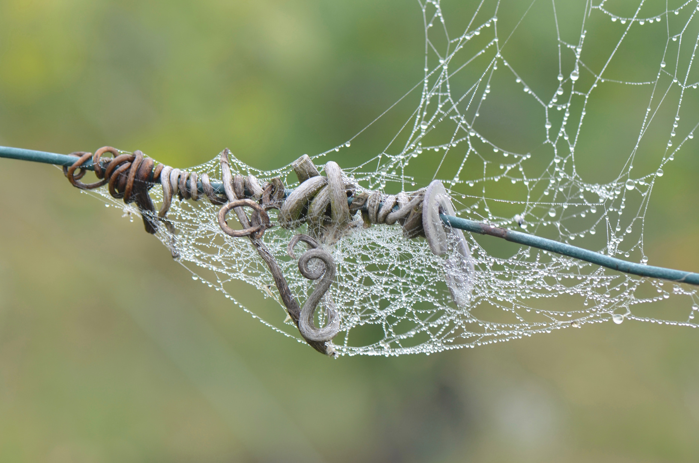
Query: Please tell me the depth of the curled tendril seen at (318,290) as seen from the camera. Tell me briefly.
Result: About 9.1cm.
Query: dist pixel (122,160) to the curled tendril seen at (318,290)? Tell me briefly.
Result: 5.2cm or so.
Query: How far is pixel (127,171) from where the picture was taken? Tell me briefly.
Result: Pixel (127,171) sits about 10.6cm away.
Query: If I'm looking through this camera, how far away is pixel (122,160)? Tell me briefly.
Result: Somewhere near 10.6cm.
